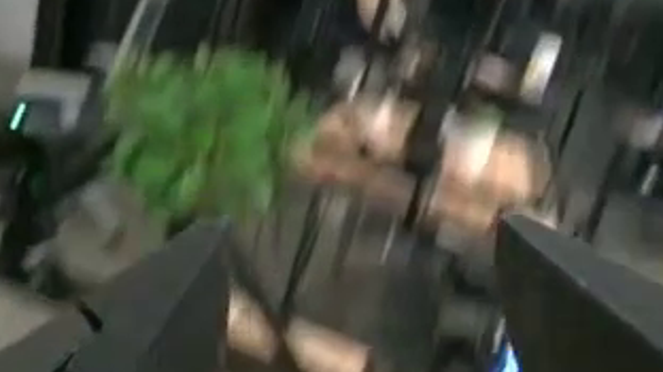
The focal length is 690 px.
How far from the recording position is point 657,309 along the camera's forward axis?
0.250 ft

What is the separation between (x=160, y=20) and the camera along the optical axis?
3.365 meters

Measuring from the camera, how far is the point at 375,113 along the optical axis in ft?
8.131

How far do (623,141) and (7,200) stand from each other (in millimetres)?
3875

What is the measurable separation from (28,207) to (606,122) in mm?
3787

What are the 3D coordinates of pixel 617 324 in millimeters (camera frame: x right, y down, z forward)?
(31, 15, 76)

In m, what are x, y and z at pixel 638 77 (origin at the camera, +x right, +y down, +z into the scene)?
(1.790, -0.636, 4.021)

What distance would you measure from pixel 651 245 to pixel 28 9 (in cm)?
420.7

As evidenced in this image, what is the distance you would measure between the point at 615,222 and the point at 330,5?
2.190m

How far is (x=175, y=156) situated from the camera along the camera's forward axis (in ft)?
2.200

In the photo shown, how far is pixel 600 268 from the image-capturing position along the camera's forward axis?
86mm

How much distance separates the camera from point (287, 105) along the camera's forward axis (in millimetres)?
723

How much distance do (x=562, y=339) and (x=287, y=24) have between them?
137.98 inches

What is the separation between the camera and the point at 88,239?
1.115 meters

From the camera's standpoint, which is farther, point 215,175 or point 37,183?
point 37,183

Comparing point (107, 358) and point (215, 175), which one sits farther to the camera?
point (215, 175)

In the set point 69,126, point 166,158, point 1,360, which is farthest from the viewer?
point 69,126

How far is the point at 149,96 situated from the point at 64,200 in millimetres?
416

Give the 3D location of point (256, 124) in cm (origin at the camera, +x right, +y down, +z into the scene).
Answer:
(-7.6, -6.2, 68.6)

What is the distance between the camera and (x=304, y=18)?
344.6 cm

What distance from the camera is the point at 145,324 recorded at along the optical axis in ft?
0.229

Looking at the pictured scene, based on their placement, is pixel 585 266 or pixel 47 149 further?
pixel 47 149

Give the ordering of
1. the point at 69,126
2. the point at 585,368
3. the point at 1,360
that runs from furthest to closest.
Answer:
the point at 69,126, the point at 585,368, the point at 1,360
